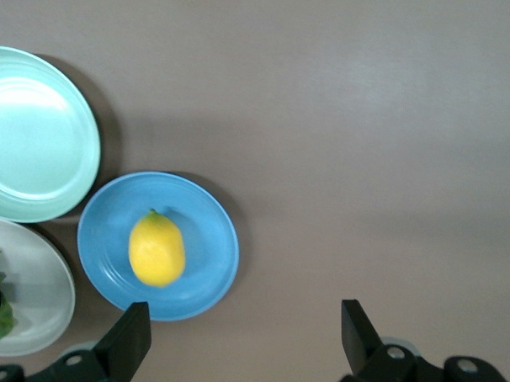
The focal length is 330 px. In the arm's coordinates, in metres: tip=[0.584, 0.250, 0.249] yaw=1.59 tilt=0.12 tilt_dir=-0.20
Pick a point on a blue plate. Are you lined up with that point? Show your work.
Blue plate: at (117, 206)
Going straight down, the gripper lands at: (262, 188)
Error right in the picture ≈ -0.179 m
Error up in the picture ≈ -0.019 m
Picture right, in the arm's axes = (cos(yaw), sin(yaw)) = (cos(1.59), sin(1.59)) = (-0.019, 1.000)
Picture up, in the arm's axes = (-sin(yaw), cos(yaw)) = (-1.000, -0.019)
Move = error right × picture right + error up × picture up = -0.179 × (-0.019, 1.000) + (-0.019) × (-1.000, -0.019) = (0.022, -0.179) m
Goal = tip + move = (0.584, 0.250) + (0.022, -0.179) = (0.606, 0.071) m
Length of the move = √(0.022² + (-0.179)²) = 0.180 m
Lined up (within 0.02 m)? 0.180 ≥ 0.02, so no
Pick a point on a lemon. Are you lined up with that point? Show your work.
Lemon: at (156, 243)
Going straight down, the gripper lands at: (262, 188)
Error right in the picture ≈ -0.115 m
Error up in the picture ≈ -0.047 m
Picture right, in the arm's axes = (cos(yaw), sin(yaw)) = (cos(1.59), sin(1.59)) = (-0.019, 1.000)
Picture up, in the arm's axes = (-sin(yaw), cos(yaw)) = (-1.000, -0.019)
Move = error right × picture right + error up × picture up = -0.115 × (-0.019, 1.000) + (-0.047) × (-1.000, -0.019) = (0.049, -0.114) m
Goal = tip + move = (0.584, 0.250) + (0.049, -0.114) = (0.633, 0.136) m
Length of the move = √(0.049² + (-0.114)²) = 0.124 m
Lined up (within 0.02 m)? 0.124 ≥ 0.02, so no
